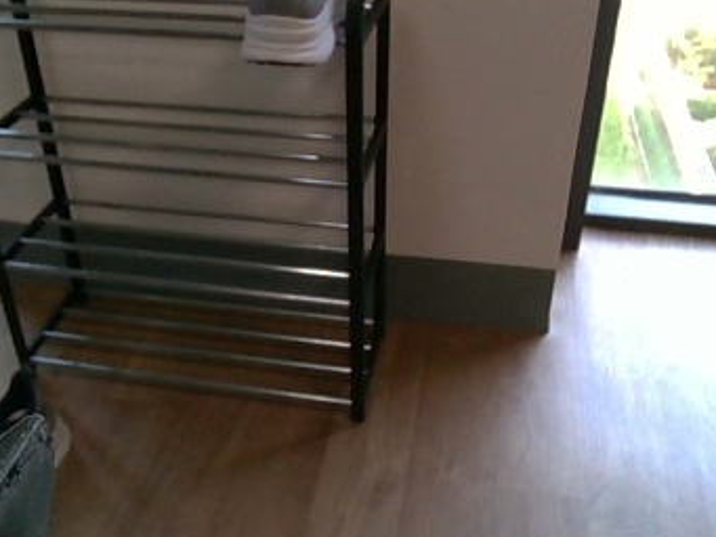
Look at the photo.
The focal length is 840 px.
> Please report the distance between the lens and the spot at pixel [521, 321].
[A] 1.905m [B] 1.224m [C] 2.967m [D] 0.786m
B
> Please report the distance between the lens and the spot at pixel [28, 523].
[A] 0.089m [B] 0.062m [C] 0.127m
A
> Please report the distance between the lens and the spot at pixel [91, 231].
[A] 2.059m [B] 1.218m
B
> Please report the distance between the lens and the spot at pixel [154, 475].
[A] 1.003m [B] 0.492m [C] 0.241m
A
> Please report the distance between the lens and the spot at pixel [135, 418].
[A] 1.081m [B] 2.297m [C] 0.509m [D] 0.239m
A
